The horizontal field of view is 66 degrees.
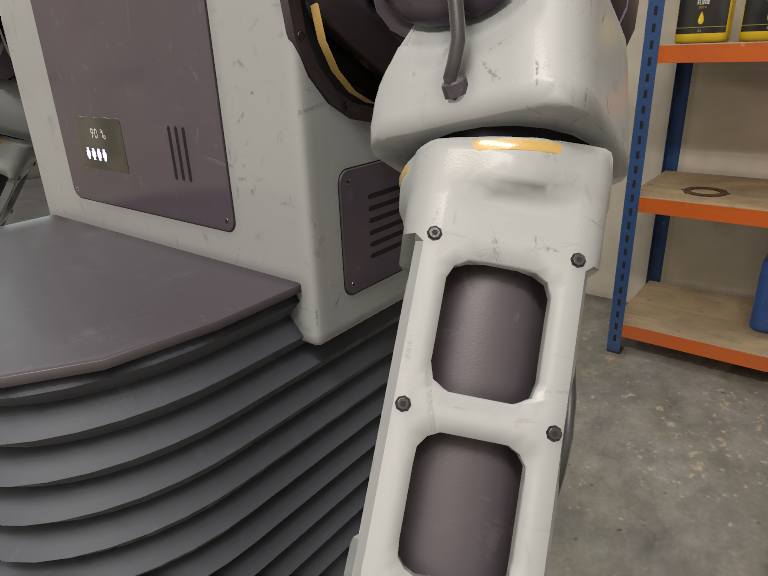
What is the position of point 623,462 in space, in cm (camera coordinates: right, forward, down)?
(52.6, 130.5, 38.3)

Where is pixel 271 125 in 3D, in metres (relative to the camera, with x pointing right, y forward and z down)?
(-0.063, 0.333, -0.091)

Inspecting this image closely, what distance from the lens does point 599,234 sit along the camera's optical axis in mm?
235

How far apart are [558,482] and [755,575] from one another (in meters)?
1.07

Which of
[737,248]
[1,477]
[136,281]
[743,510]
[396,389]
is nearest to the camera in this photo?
[396,389]

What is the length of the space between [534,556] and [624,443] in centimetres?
128.7

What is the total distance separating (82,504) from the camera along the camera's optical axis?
307mm

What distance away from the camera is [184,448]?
1.099ft

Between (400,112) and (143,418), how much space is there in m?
0.20

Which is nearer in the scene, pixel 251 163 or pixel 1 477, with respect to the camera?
pixel 1 477

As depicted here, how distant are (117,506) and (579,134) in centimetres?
29.2

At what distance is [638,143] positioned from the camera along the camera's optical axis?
1539 millimetres

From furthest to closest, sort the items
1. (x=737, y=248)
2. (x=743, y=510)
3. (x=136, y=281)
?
1. (x=737, y=248)
2. (x=743, y=510)
3. (x=136, y=281)

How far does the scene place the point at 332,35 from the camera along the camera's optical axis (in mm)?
317

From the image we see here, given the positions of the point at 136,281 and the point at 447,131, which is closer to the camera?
the point at 447,131

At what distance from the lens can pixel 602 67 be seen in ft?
0.80

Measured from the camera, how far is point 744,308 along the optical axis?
1.79m

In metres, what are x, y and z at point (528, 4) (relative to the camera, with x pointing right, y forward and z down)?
(0.056, 0.230, -0.110)

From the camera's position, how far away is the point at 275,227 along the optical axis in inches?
14.15

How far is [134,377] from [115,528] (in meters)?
0.09

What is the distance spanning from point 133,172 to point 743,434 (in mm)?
1457

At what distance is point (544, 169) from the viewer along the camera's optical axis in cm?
23.0

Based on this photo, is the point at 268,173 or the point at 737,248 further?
the point at 737,248
